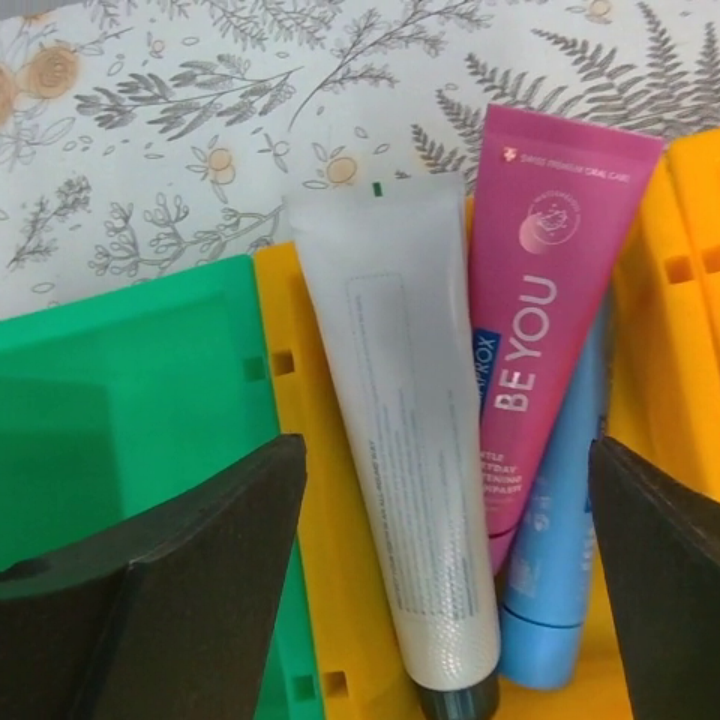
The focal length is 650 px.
Under 110 millimetres from my fingertips to the yellow bin at 335,584? True or false?
true

